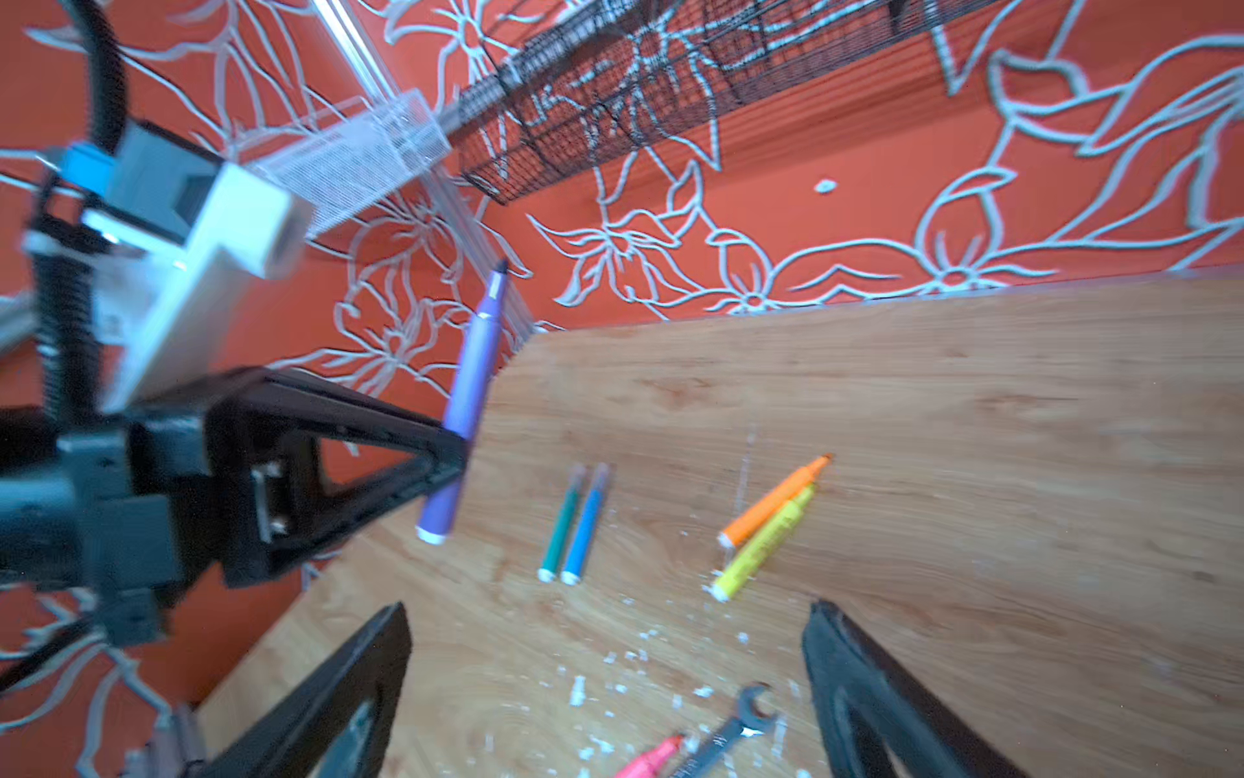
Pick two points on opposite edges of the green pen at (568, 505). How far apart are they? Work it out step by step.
True span ≈ 13.9 cm
Edge pixels: (545, 581), (582, 465)
Span in the image = √((582 − 545)² + (581 − 465)²) = 122 px
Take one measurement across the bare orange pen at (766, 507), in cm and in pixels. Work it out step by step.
True span ≈ 12.5 cm
Edge pixels: (721, 546), (829, 454)
Span in the image = √((829 − 721)² + (546 − 454)²) = 142 px
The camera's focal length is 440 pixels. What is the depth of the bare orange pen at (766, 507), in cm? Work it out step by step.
Distance from the camera = focal length × true span ÷ span in the image = 440 × 12.5 ÷ 142 = 38.7 cm
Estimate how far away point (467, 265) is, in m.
0.869
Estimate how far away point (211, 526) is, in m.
0.147
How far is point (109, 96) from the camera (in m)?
0.153
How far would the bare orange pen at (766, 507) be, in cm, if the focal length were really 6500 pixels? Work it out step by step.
Distance from the camera = focal length × true span ÷ span in the image = 6500 × 12.5 ÷ 142 = 572.2 cm
